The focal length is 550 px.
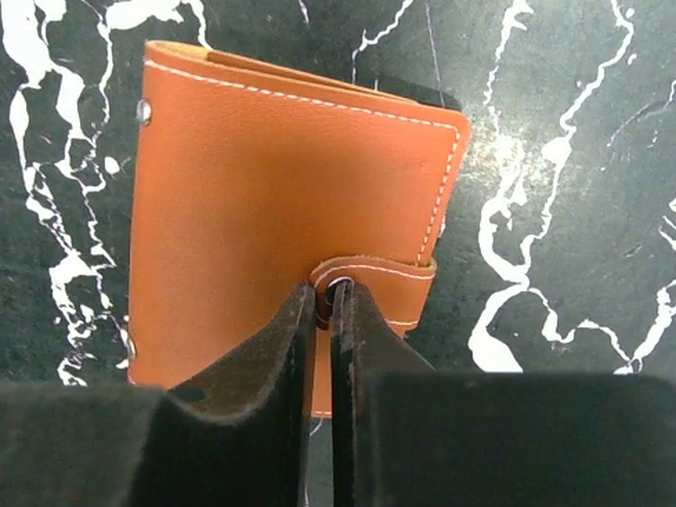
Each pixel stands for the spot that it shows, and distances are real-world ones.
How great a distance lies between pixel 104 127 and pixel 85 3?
0.032 m

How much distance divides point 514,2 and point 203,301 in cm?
11.3

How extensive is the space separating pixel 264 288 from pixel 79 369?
8.5 cm

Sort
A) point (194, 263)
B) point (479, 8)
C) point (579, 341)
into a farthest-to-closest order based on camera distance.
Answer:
point (579, 341) > point (194, 263) > point (479, 8)

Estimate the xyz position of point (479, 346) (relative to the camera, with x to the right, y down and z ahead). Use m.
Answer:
(0.045, 0.030, 0.174)

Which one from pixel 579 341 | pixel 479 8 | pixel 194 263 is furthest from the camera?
pixel 579 341

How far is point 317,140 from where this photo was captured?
0.130 metres

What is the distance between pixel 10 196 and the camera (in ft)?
0.529

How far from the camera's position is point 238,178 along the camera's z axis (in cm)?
13.6

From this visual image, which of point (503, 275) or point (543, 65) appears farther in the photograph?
point (503, 275)

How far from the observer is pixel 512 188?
0.484ft

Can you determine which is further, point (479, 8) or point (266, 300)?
point (266, 300)

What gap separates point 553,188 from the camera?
14.7 centimetres

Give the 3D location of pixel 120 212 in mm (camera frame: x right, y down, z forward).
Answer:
(-63, -12, 161)

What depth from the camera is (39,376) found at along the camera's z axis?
195 mm

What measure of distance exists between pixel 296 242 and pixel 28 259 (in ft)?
0.293

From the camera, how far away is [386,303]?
153 millimetres

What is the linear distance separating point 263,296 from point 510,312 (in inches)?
2.98

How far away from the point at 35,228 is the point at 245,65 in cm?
8.6

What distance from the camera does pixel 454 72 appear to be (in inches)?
5.29

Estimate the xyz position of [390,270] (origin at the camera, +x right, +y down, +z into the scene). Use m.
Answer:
(0.014, 0.004, 0.147)

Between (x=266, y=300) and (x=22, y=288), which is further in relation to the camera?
(x=22, y=288)

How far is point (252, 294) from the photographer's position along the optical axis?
154mm
